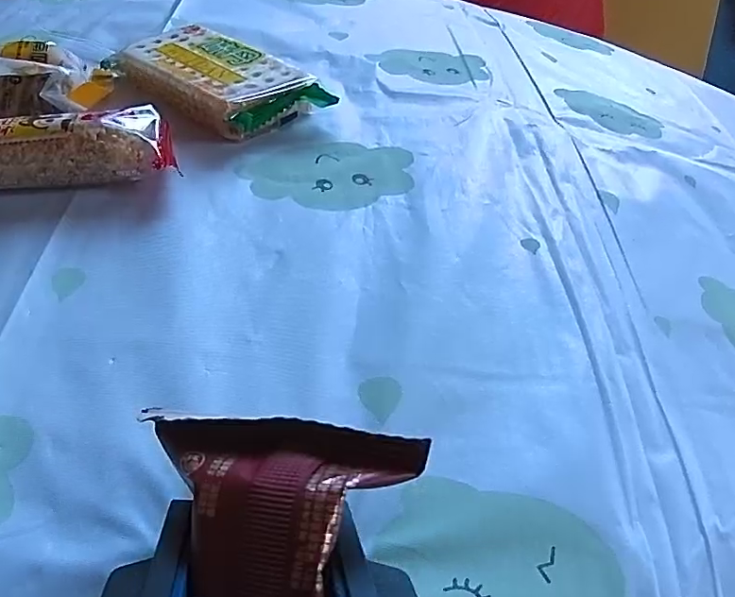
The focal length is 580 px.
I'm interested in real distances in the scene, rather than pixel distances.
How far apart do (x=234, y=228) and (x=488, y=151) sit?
0.12m

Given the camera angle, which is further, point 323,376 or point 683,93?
point 683,93

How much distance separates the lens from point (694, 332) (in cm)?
18.9

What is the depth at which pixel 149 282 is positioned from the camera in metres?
0.17

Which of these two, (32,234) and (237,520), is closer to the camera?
(237,520)

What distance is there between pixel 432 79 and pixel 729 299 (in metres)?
0.17

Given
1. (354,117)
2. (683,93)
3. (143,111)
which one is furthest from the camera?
(683,93)

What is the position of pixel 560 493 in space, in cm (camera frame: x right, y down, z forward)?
(5.1, 4.7, 13.5)

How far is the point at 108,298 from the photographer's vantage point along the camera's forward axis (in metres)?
0.16

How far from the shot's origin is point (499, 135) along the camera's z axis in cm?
25.3

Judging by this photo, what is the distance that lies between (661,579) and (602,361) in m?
0.07

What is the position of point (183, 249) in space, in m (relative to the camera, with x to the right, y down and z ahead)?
(-0.057, -0.016, 0.176)

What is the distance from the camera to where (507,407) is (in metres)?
0.15

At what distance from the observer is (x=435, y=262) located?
0.615ft

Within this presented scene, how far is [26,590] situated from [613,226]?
0.23 meters

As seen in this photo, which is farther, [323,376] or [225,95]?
[225,95]

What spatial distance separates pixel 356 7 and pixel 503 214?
0.22 meters

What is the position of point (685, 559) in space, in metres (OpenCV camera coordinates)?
(0.088, 0.064, 0.126)

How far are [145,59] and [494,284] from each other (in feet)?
0.59

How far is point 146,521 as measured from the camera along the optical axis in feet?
0.37

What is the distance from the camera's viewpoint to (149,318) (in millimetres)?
155

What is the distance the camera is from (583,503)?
134mm

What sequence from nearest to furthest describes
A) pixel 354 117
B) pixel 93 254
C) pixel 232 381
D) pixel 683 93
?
pixel 232 381 < pixel 93 254 < pixel 354 117 < pixel 683 93
